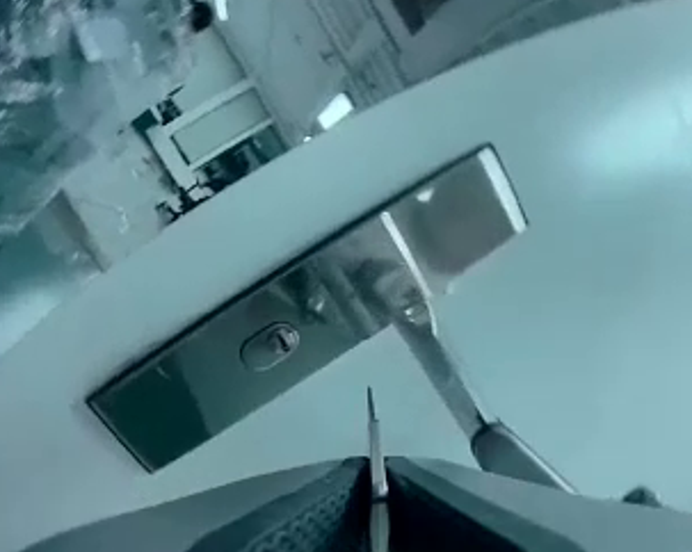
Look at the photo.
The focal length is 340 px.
line length the keyhole at pixel <272, 350> to the point at <562, 461> ... 343 mm
line length the point at <414, 12> to the point at <129, 69> ... 1663 mm
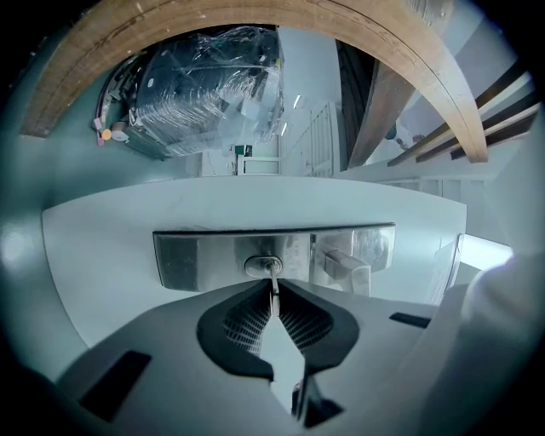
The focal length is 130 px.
line length the point at <213, 143> to the steel lock plate at pixel <197, 260> ... 964 mm
line length the point at <202, 132> to the point at <379, 222> ... 936 mm
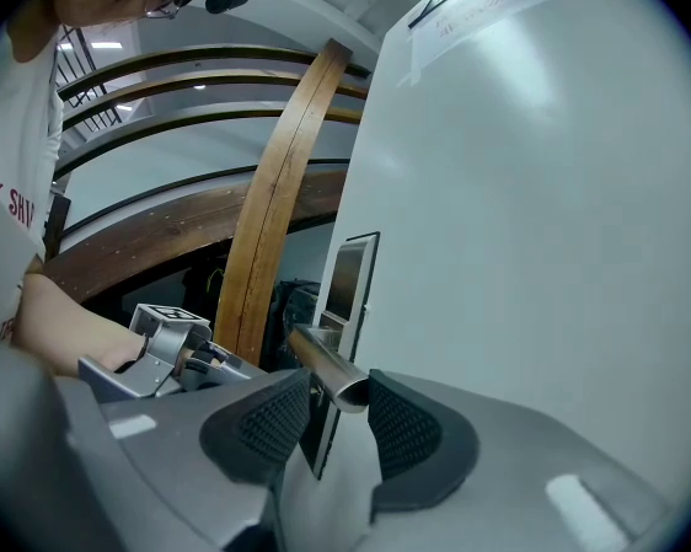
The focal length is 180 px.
line length the door handle at pixel <326, 366> to the point at <502, 210> ... 158 mm
line length the point at <256, 385> to the point at <352, 237> ... 212 mm
